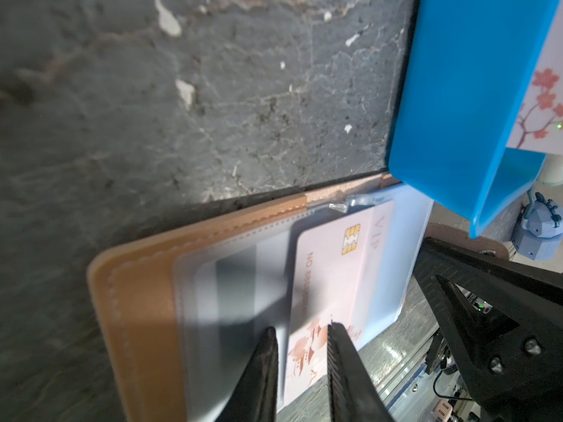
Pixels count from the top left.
Relative to the gripper, how far over to the left or right is the pink card seen at (338, 259) in centimetres? 1.4 cm to the right.
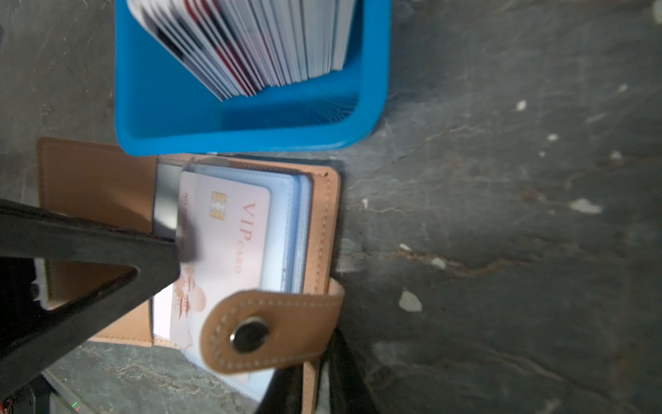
Relative to the gripper, how far over to the left or right is the small blue plastic tray seen at (168, 104) in centimetres? 6.1 cm to the left.
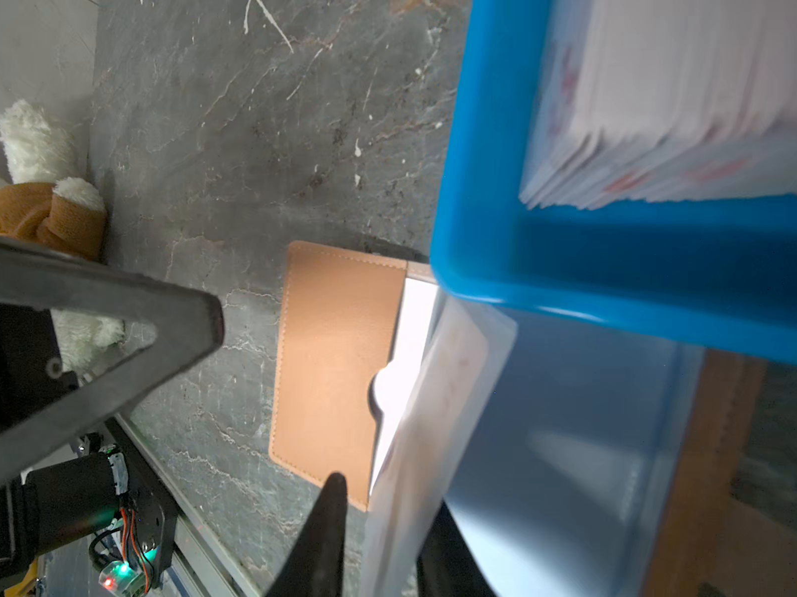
Relative to the gripper, how far over to the left or right is the small blue plastic tray seen at (754, 276) in centimetres? 9.1 cm to the right.
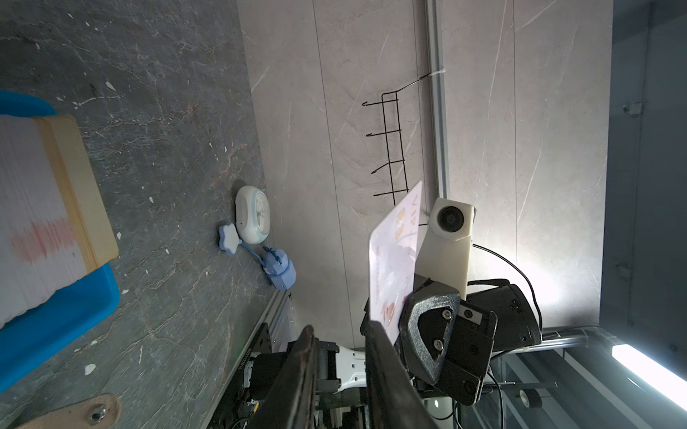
Relative to the gripper, how far over to the left or right is the pale-pink credit card seen at (394, 234) in centimetres? 2.2 cm to the right.
